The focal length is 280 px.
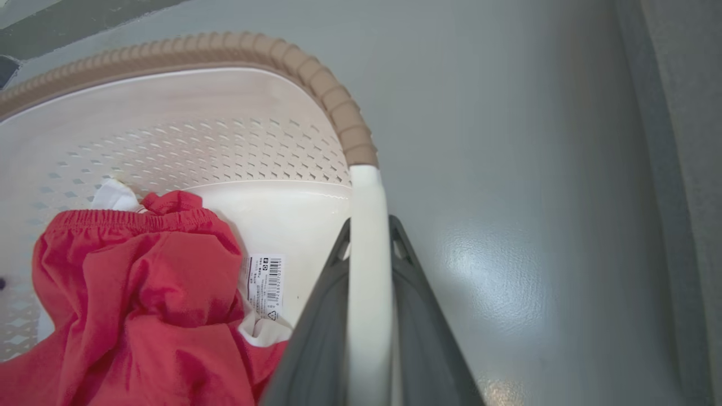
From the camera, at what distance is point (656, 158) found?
19.2 cm

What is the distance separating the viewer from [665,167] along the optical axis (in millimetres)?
183

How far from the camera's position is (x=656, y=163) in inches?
7.54
